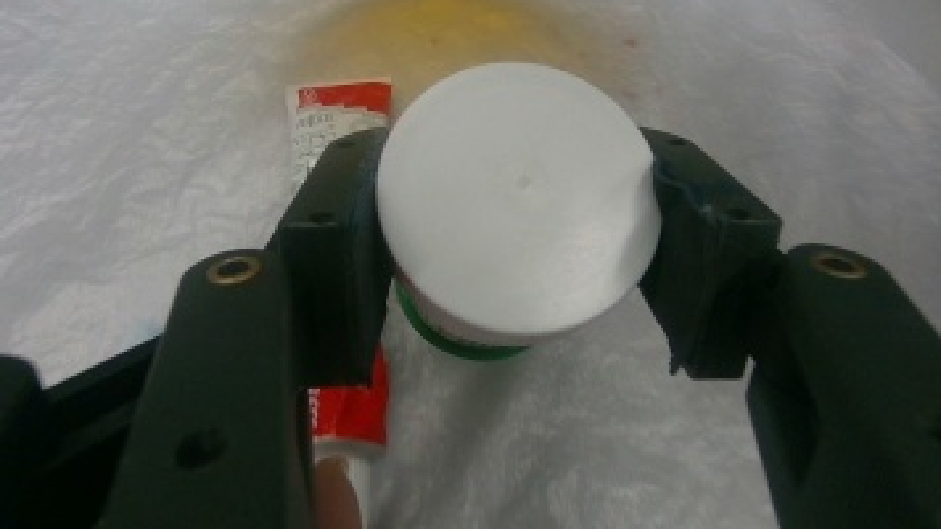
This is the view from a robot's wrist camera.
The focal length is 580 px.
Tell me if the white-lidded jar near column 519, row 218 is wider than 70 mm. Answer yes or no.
No.
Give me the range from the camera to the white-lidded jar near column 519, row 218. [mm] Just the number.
74
